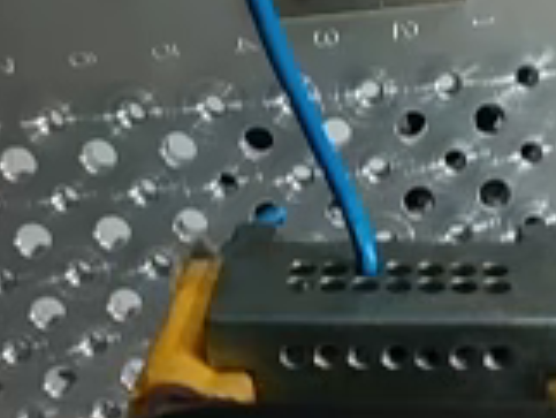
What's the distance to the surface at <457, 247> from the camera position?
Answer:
Roughly 13.1 cm.
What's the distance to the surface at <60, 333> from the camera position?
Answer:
Roughly 28.3 cm.
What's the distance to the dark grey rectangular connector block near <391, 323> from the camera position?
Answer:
Roughly 11.7 cm.
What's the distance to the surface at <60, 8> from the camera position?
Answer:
Roughly 26.1 cm.
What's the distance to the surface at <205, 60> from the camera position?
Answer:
Roughly 26.3 cm.
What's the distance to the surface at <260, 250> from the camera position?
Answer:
Roughly 13.3 cm.
